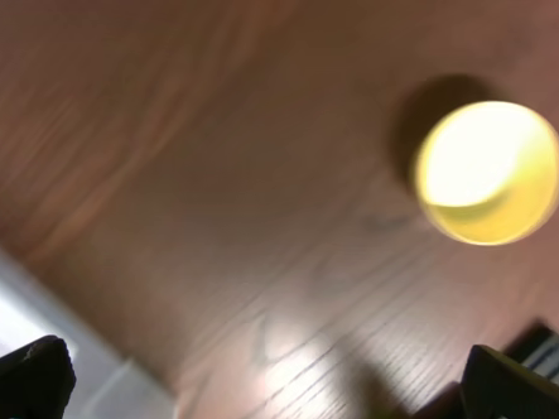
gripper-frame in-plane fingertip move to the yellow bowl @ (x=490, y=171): Right: 0.212m and down: 0.040m.
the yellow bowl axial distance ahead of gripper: 0.297m.
